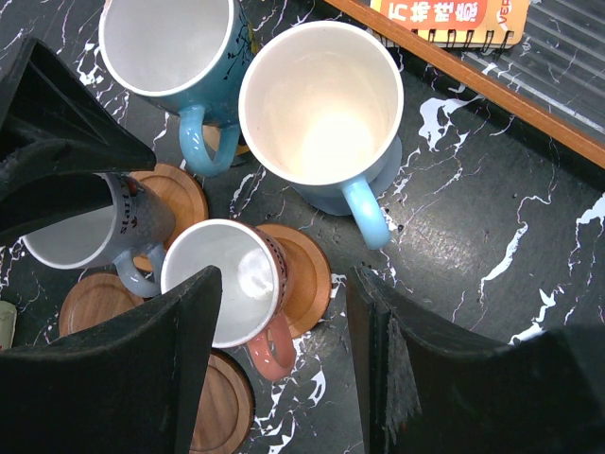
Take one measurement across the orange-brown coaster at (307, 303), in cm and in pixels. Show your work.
Real size ≈ 7.5 cm
Opposite edges: (287, 226), (317, 322)
Apparent size = √((317 − 287)² + (322 − 226)²) = 101 px
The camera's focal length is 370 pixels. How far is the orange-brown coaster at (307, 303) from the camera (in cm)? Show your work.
Depth = focal length × real size ÷ apparent size = 370 × 7.5 ÷ 101 = 27.5 cm
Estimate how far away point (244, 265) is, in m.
0.28
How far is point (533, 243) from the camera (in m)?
0.26
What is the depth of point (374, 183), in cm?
27.8
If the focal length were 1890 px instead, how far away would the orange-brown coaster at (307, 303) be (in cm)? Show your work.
Depth = focal length × real size ÷ apparent size = 1890 × 7.5 ÷ 101 = 140.3 cm
